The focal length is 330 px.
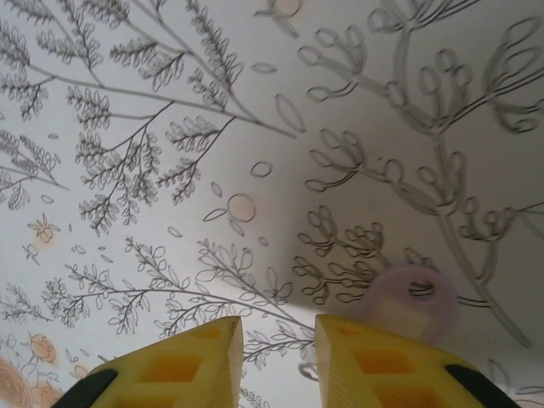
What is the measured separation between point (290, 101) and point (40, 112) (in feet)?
0.309

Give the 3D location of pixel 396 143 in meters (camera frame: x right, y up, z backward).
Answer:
(0.029, 0.014, -0.077)

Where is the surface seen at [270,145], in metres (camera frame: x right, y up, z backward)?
(-0.001, 0.016, -0.089)

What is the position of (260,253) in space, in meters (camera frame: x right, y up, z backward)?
(-0.004, -0.015, -0.100)

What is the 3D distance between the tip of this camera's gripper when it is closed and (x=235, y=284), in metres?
0.022

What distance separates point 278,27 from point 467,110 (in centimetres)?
4.7

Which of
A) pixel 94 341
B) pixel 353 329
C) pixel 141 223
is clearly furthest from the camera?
pixel 94 341

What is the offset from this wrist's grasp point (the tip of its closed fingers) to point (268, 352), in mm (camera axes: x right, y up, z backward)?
(-3, -14, -18)

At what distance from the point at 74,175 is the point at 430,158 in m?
0.118

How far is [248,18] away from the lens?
8.1 cm

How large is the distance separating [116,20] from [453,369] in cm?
12.1

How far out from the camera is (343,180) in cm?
8.5

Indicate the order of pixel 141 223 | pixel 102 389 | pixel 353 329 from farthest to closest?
1. pixel 141 223
2. pixel 353 329
3. pixel 102 389

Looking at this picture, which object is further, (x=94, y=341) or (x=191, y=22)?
(x=94, y=341)

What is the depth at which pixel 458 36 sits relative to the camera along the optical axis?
67mm

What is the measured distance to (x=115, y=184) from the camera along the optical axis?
0.375ft

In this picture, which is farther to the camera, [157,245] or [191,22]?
[157,245]

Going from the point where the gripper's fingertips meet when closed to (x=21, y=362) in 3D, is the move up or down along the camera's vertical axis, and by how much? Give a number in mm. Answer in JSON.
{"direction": "down", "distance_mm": 50}

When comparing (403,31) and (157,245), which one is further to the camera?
(157,245)

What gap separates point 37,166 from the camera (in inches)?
4.98

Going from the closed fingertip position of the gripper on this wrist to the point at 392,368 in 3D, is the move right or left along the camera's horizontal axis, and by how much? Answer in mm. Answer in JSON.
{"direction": "right", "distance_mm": 25}

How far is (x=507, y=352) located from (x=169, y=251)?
0.102 meters

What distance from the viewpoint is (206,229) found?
0.105 m

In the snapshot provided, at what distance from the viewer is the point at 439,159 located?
7.5cm

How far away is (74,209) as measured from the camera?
0.413ft

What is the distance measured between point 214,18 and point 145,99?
0.106ft

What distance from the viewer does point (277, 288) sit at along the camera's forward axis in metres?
0.102
